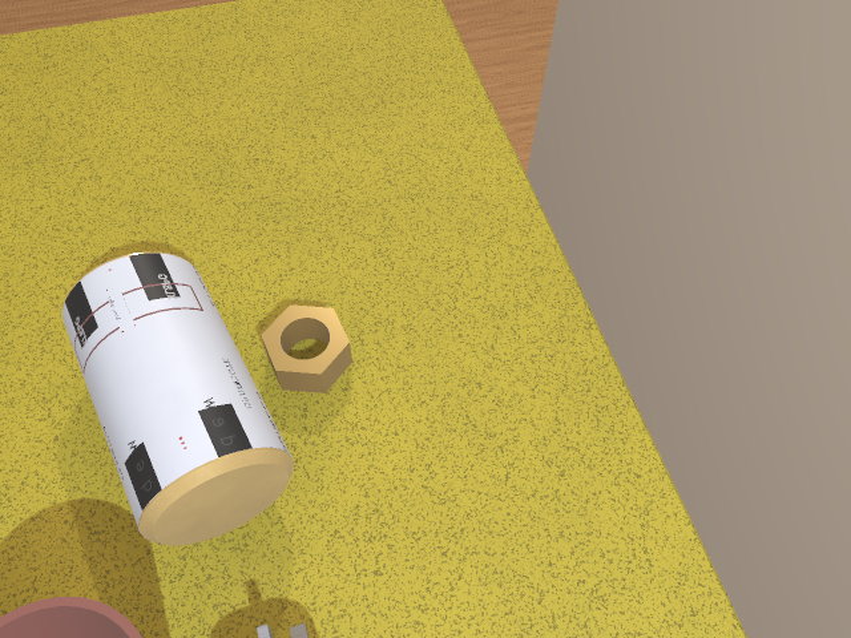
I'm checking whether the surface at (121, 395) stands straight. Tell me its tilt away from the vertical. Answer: About 58°
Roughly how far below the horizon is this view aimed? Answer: About 57°
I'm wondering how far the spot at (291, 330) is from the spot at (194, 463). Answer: About 10.8 centimeters
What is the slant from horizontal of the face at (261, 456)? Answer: About 60°
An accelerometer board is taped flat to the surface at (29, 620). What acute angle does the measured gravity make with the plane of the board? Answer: About 10°
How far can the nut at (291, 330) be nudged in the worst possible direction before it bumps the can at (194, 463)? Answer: About 1.4 centimeters
